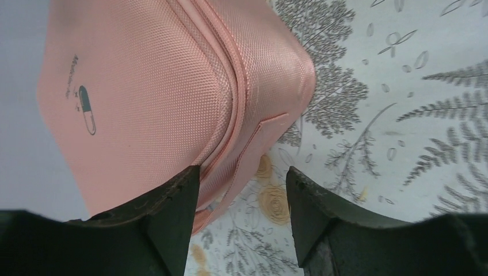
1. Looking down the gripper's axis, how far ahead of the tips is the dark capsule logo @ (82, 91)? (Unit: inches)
Only counting the approach direction, the dark capsule logo @ (82, 91) is forward of the fingertip plane by 3.3in.
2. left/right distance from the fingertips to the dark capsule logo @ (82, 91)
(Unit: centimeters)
The left/right gap between the gripper fingers and the dark capsule logo @ (82, 91) measures 13.7cm left.
